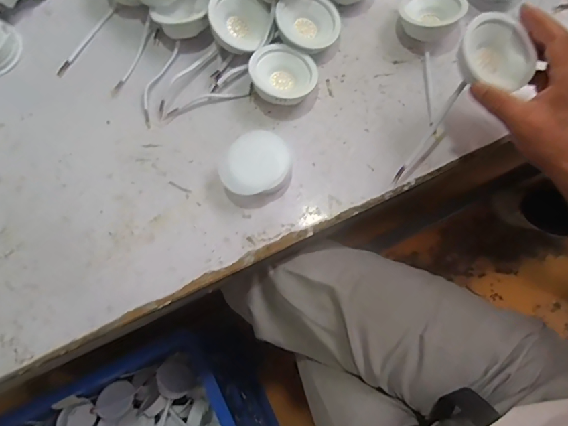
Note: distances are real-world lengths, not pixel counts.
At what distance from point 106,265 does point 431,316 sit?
1.112 ft

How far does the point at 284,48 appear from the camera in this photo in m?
0.448

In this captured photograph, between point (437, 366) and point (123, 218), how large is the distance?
1.173ft

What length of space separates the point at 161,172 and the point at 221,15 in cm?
18.1

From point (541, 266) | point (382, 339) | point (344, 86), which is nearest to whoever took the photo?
point (382, 339)

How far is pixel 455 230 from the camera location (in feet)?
3.581

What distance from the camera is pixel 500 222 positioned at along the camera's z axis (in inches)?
42.69

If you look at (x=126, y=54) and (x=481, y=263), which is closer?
(x=126, y=54)

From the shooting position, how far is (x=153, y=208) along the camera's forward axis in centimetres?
44.4

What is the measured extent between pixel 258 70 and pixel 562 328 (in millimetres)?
1084

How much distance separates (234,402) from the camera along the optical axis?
2.686ft

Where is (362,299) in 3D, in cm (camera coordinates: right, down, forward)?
(8.4, 9.0, 42.3)

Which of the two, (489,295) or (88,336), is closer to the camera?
(88,336)

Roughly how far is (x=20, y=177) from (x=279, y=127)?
28.8 cm

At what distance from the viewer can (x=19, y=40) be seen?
506 millimetres

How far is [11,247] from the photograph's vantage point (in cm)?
44.6

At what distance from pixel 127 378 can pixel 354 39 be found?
2.510 ft

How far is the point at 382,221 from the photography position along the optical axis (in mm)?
1065

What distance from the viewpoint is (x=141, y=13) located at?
50.9cm

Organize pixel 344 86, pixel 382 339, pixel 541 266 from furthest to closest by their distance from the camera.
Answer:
pixel 541 266, pixel 344 86, pixel 382 339

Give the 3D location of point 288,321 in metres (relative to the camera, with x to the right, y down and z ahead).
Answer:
(0.006, 0.121, 0.452)

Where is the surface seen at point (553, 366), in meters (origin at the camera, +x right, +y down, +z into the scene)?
(0.265, 0.151, 0.382)

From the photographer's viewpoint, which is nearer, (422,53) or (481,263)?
(422,53)
